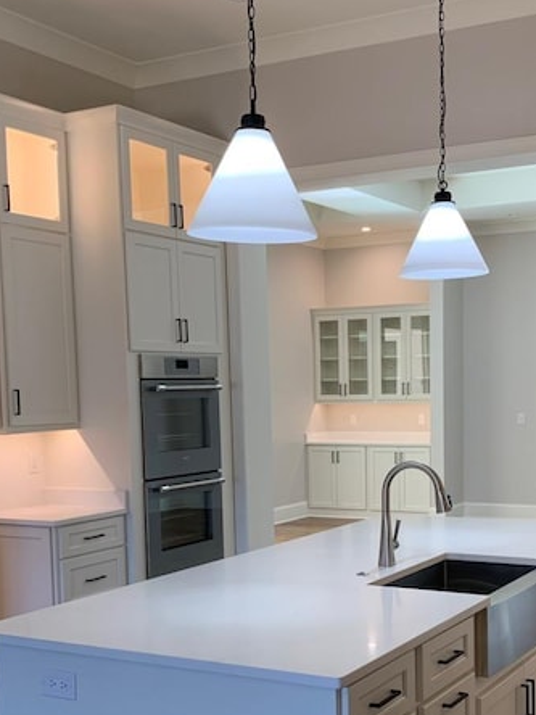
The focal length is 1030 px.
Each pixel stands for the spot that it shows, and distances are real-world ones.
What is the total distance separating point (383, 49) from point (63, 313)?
2.18 meters

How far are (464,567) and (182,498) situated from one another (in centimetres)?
225

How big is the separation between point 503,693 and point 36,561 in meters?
2.65

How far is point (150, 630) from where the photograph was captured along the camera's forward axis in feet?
8.39

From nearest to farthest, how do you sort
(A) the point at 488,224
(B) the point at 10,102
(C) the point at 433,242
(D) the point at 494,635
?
(D) the point at 494,635 < (C) the point at 433,242 < (B) the point at 10,102 < (A) the point at 488,224

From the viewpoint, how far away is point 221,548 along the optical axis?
5.90m

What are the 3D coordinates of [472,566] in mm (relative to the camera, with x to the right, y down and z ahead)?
(753, 766, 3704)

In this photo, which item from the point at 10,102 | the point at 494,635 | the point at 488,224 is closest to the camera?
the point at 494,635

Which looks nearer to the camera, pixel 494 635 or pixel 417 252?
pixel 494 635

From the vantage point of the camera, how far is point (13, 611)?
5.04m

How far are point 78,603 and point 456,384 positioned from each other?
7828 millimetres

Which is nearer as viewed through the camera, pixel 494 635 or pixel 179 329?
pixel 494 635

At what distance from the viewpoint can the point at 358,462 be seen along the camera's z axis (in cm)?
1048

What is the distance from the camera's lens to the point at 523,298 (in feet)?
33.6

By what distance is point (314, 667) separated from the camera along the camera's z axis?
2.18 metres

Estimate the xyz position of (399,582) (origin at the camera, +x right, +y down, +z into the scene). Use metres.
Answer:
(0.44, 0.75, 3.38)

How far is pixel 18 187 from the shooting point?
5436mm

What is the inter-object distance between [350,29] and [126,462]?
2.56 meters

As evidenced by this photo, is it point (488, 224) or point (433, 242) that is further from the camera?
point (488, 224)

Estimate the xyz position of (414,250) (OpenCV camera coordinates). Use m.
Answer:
(0.54, -0.39, 3.84)

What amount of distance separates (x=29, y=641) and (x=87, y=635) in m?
0.14

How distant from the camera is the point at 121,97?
6379 mm

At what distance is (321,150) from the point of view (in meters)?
5.78
